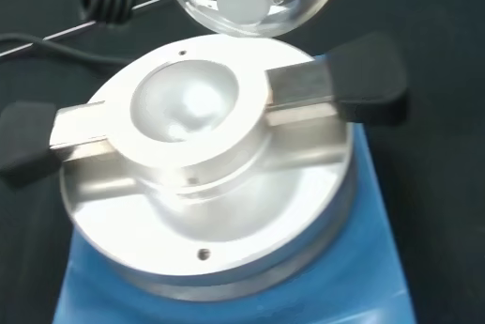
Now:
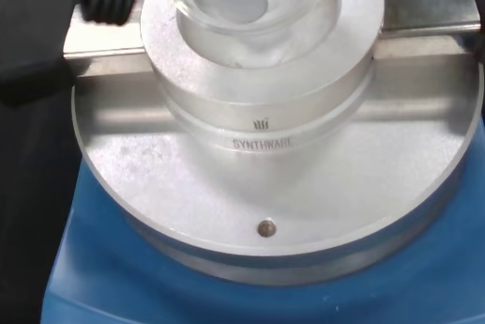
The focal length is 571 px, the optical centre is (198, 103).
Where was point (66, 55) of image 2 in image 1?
[52, 147]
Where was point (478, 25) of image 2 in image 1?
[333, 96]
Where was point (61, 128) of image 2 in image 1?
[58, 207]
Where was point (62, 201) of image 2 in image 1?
[62, 267]
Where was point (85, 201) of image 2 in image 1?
[78, 257]
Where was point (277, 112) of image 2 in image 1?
[202, 169]
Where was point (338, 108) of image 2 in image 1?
[248, 162]
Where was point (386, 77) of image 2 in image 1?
[284, 137]
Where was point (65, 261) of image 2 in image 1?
[65, 302]
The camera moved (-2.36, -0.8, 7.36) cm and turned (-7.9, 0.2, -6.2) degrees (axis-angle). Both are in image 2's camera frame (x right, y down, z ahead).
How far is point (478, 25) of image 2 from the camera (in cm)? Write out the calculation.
In image 1: (333, 96)
Lens distortion: small
Corrected for the turn = (333, 96) rotated by (7.9, -0.2, 6.2) degrees = (336, 32)
Disparity in x = 336 - 478 = -142 px
Pixels from centre = 336 - 198 = 138 px
Depth = (focal length × move right - pixels from centre × move ahead) / disparity = (571 × (-2.36) - 138 × 7.36) / (-142) = (-1347.56 - 1015.68) / (-142) = -2363.24 / (-142) = 16.6 cm
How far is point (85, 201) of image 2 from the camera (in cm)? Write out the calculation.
In image 1: (78, 257)
Lens distortion: small
Corrected for the turn = (78, 257) rotated by (7.9, -0.2, 6.2) degrees = (68, 162)
Disparity in y = 162 - 201 = -39 px
Pixels from centre = 162 - 103 = 59 px
Depth = (focal length × move down - pixels from centre × move ahead) / disparity = (571 × (-0.8) - 59 × 7.36) / (-39) = (-456.8 - 434.24) / (-39) = -891.04 / (-39) = 22.8 cm
